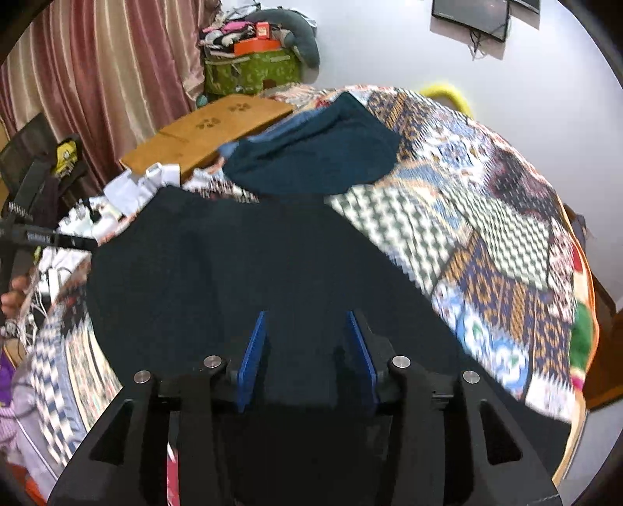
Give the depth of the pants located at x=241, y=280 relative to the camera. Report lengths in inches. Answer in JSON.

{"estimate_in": 7.4}

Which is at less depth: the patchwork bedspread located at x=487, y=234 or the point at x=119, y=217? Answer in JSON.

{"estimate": "patchwork bedspread located at x=487, y=234"}

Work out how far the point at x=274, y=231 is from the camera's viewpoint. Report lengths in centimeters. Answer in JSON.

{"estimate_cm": 22.3}

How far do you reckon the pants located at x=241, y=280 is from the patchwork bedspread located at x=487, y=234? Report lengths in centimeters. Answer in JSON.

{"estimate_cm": 36.6}

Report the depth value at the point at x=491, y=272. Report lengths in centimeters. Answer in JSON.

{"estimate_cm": 28.2}

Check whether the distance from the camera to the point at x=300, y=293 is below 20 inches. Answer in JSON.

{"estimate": true}

